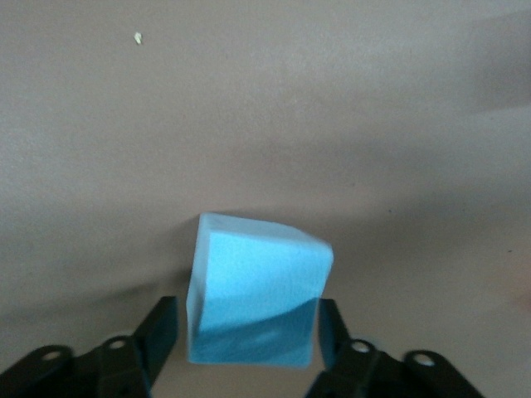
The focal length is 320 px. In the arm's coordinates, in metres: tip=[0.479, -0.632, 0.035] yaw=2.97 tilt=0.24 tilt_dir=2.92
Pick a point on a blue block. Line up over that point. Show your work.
Blue block: pixel (256, 293)
Going straight down, the gripper lands at: (247, 324)
Gap right in the image ~ 0.002 m
Gap up in the image ~ 0.021 m
Image right, in the arm's axes = (cos(yaw), sin(yaw)) = (cos(2.97), sin(2.97)) = (-0.985, 0.171)
Image up, in the arm's axes = (-sin(yaw), cos(yaw)) = (-0.171, -0.985)
Move = gap right * image right + gap up * image up = 0.002 * (-0.985, 0.171) + 0.021 * (-0.171, -0.985) = (-0.006, -0.020) m
Goal = tip + move = (0.479, -0.632) + (-0.006, -0.020) = (0.473, -0.652) m
Distance to move = sqrt((-0.006)**2 + (-0.020)**2) = 0.021 m
Lined up before the move (within 0.02 m)? 0.021 >= 0.02, so no
